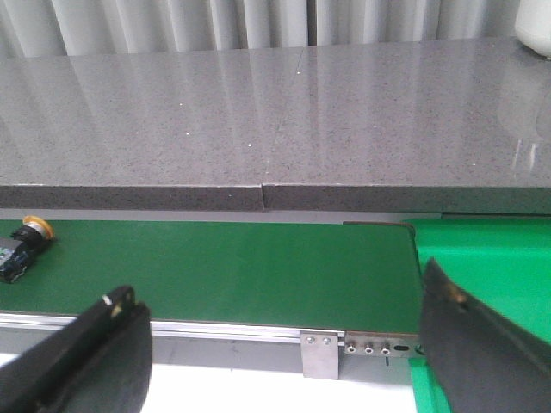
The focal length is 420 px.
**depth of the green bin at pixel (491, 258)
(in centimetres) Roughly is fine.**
52

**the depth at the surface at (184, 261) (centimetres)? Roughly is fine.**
46

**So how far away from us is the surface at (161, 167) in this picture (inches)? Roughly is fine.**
23

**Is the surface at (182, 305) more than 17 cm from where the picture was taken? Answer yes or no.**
Yes

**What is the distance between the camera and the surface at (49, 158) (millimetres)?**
644

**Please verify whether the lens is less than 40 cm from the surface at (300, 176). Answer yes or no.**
No

